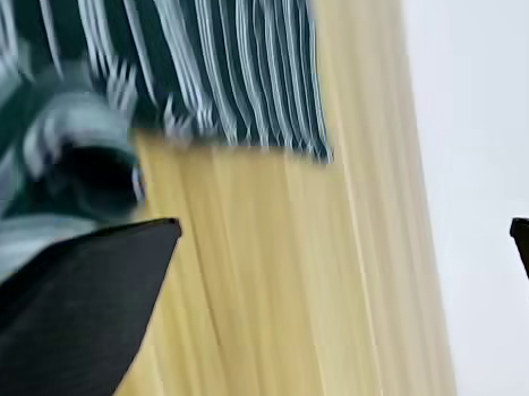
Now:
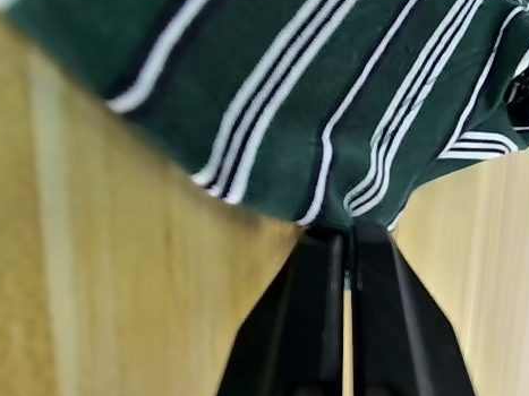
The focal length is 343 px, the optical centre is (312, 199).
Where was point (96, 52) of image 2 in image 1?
out of view
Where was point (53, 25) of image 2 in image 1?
out of view
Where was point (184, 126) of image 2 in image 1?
out of view
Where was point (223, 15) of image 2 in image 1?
out of view
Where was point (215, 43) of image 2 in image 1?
out of view
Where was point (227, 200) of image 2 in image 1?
out of view
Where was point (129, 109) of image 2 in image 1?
out of view
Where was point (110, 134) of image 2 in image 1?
out of view
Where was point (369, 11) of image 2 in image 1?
out of view
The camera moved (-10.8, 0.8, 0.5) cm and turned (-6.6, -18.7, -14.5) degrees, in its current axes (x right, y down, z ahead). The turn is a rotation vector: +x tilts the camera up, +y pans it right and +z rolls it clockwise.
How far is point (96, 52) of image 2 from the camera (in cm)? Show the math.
In image 1: out of view, so can't triangulate
Depth by eye ≈ 6.6 cm
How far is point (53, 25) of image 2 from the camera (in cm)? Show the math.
In image 1: out of view, so can't triangulate
Depth by eye ≈ 6.2 cm
